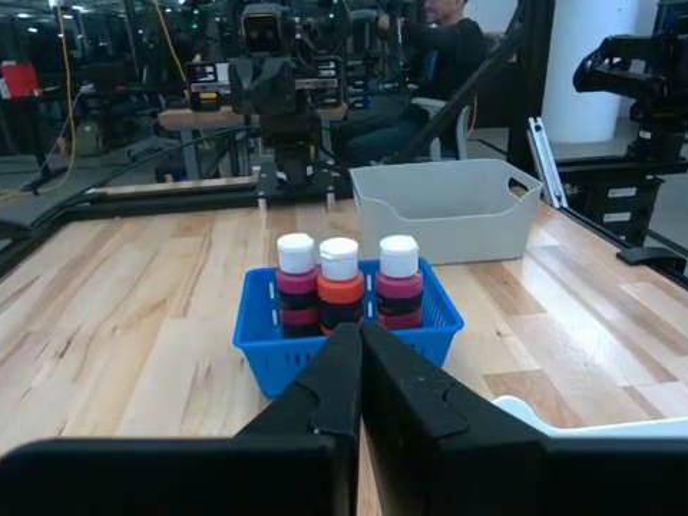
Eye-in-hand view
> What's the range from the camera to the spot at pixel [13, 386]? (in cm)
Around 35.4 cm.
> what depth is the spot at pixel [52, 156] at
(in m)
Around 4.203 m.
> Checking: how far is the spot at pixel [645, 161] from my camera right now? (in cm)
Around 79.4 cm.
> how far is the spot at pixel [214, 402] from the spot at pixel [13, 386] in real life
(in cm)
Around 17.1 cm.
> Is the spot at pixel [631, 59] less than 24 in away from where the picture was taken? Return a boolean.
False
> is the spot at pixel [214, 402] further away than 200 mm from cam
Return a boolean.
True
